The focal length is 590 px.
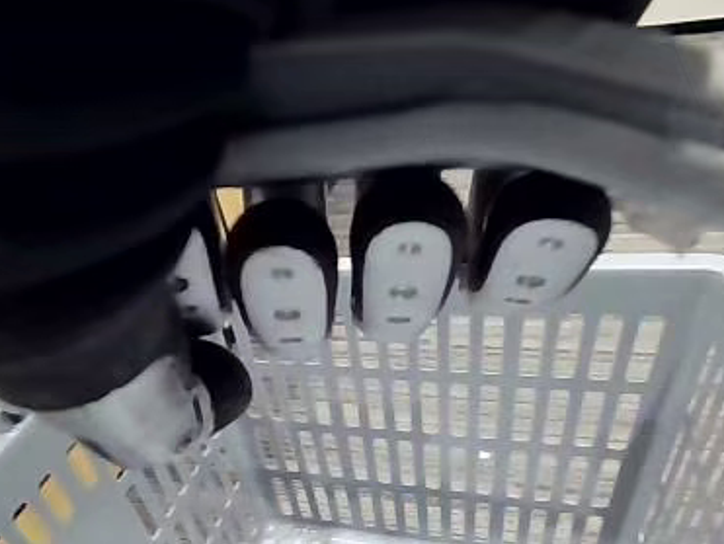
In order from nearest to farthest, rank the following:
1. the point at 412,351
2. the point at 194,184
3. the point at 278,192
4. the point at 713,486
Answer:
the point at 194,184
the point at 278,192
the point at 713,486
the point at 412,351

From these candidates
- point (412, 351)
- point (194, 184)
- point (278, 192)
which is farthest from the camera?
point (412, 351)

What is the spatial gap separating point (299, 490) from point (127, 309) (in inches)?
12.88

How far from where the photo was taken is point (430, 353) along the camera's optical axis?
30.0cm

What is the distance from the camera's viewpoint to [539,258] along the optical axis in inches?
3.74

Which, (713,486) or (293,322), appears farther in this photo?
(713,486)

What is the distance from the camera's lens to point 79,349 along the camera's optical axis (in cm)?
6.4

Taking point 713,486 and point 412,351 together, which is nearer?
point 713,486

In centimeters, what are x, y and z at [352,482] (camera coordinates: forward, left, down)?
(36.1, 0.6, 13.3)

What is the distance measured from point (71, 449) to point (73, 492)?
0.059ft

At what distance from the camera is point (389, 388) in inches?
12.32

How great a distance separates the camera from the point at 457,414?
31.7 centimetres

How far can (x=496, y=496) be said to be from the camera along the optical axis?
331 mm

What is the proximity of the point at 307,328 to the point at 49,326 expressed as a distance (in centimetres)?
4.7

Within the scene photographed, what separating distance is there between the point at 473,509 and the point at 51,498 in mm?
232

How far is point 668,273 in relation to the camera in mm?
252

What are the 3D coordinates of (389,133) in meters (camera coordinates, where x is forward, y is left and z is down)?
(0.070, -0.003, -0.015)

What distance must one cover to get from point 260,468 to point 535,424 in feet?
0.54

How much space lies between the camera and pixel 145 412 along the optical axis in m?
0.08

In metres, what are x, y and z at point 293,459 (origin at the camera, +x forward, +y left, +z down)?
(0.350, 0.042, 0.115)

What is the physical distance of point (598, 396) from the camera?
0.970 feet

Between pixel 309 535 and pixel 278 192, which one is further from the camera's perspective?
pixel 309 535

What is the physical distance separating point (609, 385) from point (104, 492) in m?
0.23
